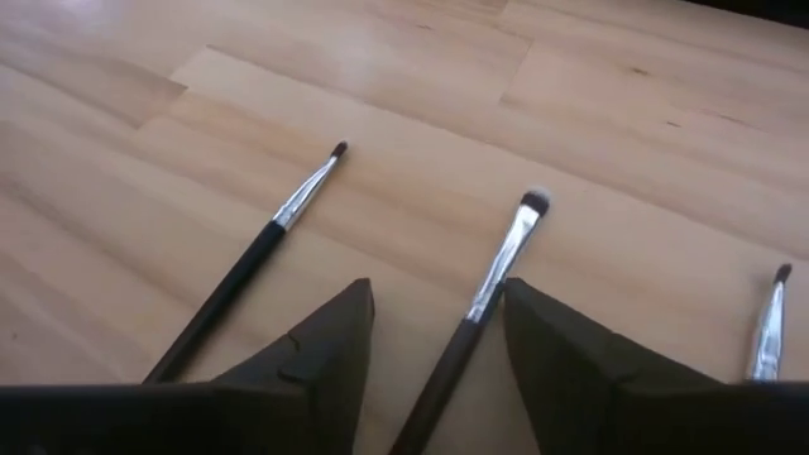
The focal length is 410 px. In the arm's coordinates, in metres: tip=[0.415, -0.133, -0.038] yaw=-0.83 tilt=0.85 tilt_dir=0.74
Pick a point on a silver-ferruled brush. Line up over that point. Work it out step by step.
Silver-ferruled brush: pixel (487, 295)
Spot straight below the gripper: (440, 299)
Offset right in the picture ≈ 0.006 m
Offset up in the picture ≈ -0.008 m
Picture right, in the arm's axes = (cos(yaw), sin(yaw)) = (cos(-0.83), sin(-0.83)) = (0.675, -0.738)
Picture up, in the arm's axes = (-sin(yaw), cos(yaw)) = (0.738, 0.675)
Move = offset right × picture right + offset up × picture up = 0.006 × (0.675, -0.738) + (-0.008) × (0.738, 0.675) = (-0.002, -0.010) m
New position = tip + move = (0.415, -0.133) + (-0.002, -0.010) = (0.413, -0.143) m
Length of the move = √((-0.002)² + (-0.010)²) = 0.010 m
Lined up before the move (within 0.02 m)? 0.010 < 0.02, so yes
